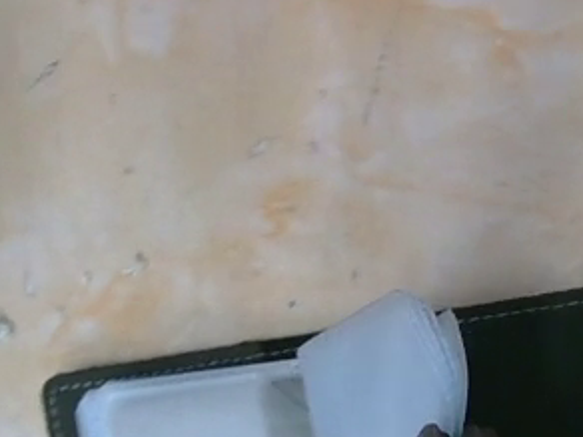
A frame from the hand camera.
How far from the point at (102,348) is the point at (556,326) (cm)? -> The distance is about 11.2 cm.
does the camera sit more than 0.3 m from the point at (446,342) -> no
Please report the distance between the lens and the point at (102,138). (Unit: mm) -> Depth: 226 mm.
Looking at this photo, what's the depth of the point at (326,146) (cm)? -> 20.0 cm, roughly.
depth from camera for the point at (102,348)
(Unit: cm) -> Looks like 22.3 cm.
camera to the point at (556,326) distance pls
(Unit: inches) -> It's about 6.8 in away.
